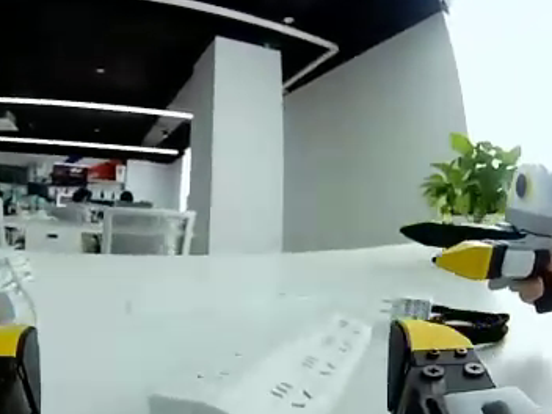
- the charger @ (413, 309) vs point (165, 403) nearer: point (165, 403)
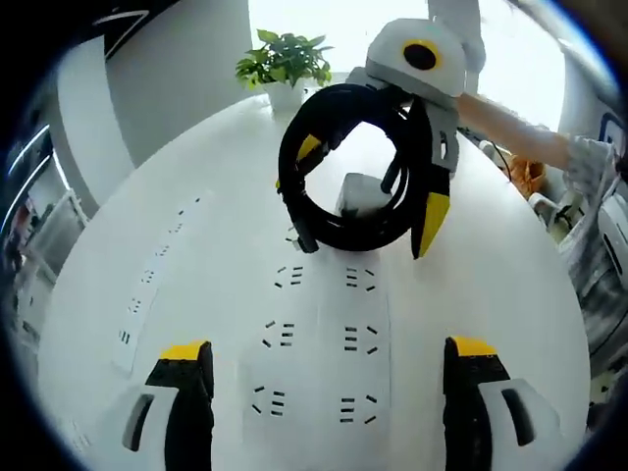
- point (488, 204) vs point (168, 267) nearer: point (168, 267)
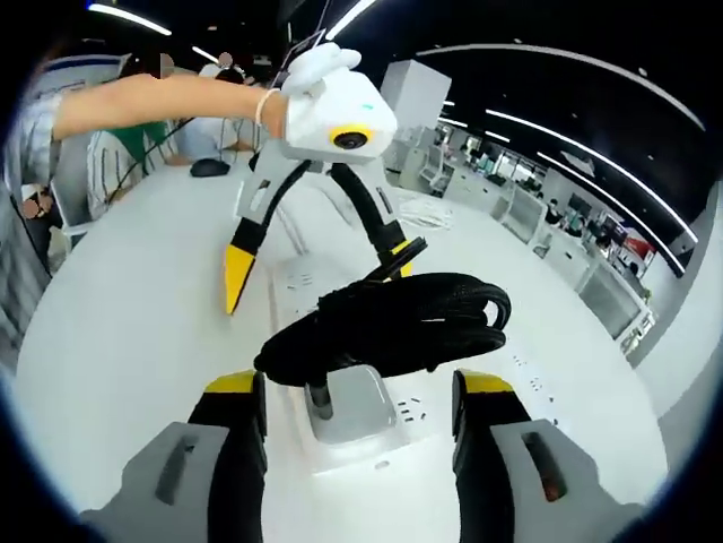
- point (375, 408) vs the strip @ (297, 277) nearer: point (375, 408)
